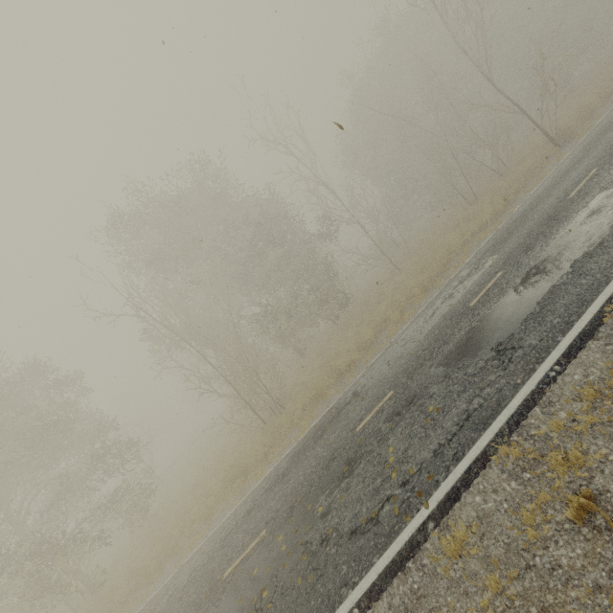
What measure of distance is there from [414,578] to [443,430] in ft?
7.99

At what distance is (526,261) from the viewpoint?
28.4 feet

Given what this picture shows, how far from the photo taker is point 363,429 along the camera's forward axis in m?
8.26

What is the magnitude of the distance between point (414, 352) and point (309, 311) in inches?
594

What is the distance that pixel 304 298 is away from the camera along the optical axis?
21547mm

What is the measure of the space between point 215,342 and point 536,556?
15.8m

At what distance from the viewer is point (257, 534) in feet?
26.9

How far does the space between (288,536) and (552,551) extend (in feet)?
17.8

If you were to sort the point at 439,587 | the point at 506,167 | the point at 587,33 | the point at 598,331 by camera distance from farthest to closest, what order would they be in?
1. the point at 587,33
2. the point at 506,167
3. the point at 598,331
4. the point at 439,587

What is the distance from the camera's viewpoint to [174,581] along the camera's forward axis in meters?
10.1

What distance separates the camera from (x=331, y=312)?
23.3 meters

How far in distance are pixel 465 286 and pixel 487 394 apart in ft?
19.0

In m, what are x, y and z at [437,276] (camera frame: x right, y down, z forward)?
(6.60, -1.52, 15.46)

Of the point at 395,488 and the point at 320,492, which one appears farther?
the point at 320,492

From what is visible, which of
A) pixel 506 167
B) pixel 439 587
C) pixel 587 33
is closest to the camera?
pixel 439 587

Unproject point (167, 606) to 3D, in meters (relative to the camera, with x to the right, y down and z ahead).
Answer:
(-4.09, 8.82, 9.00)

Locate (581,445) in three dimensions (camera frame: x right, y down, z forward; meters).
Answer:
(3.63, 1.84, 4.04)

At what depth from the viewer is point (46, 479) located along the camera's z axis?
19.5 metres

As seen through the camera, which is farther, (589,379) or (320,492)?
(320,492)

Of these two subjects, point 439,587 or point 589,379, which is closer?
point 439,587

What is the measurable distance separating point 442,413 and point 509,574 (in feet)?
9.92

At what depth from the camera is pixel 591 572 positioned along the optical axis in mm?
3057

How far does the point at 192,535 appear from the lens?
12.9 meters
